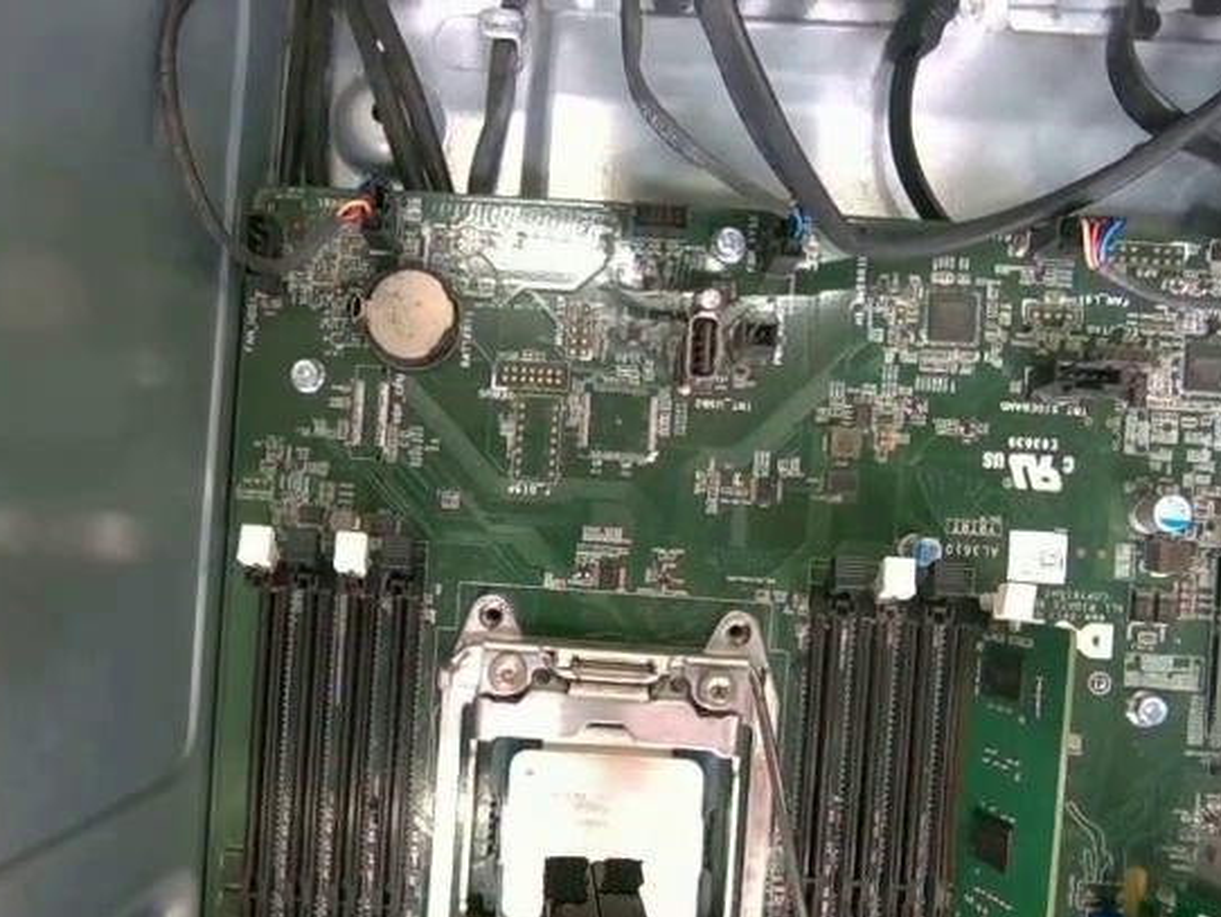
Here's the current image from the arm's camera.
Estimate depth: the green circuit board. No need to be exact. 20 cm.
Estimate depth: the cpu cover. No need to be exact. 20 cm.
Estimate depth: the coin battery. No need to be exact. 20 cm.
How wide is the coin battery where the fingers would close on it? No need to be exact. 2 cm.
